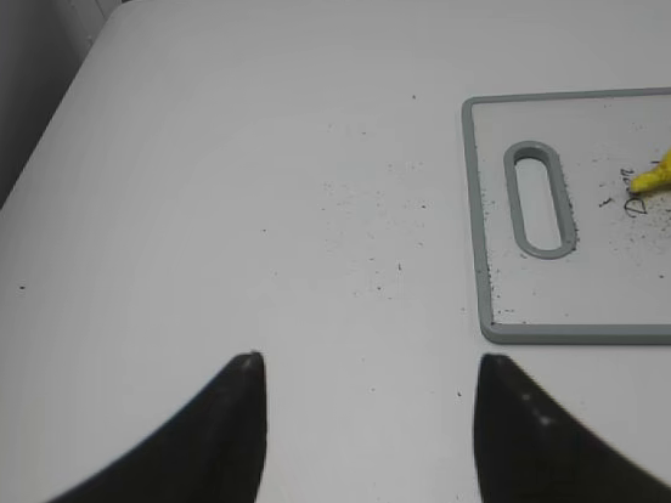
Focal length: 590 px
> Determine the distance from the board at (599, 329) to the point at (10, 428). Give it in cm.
36.1 centimetres.
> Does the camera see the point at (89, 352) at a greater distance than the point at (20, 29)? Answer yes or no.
No.
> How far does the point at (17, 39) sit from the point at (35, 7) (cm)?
5.4 centimetres.
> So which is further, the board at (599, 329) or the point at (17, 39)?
The point at (17, 39).
